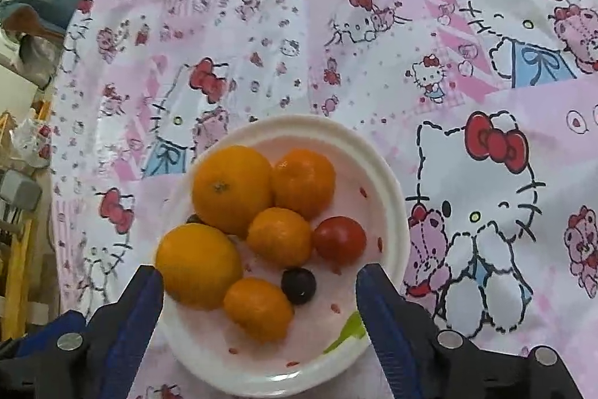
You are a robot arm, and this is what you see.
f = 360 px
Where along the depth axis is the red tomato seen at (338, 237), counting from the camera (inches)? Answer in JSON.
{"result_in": 8.1}
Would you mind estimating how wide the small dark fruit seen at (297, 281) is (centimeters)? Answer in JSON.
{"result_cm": 2.2}
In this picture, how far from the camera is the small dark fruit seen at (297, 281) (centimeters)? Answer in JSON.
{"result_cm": 21.6}
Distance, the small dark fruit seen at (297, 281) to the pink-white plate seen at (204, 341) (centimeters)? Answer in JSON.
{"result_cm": 8.4}
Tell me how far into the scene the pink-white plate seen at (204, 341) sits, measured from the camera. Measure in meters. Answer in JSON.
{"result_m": 0.235}
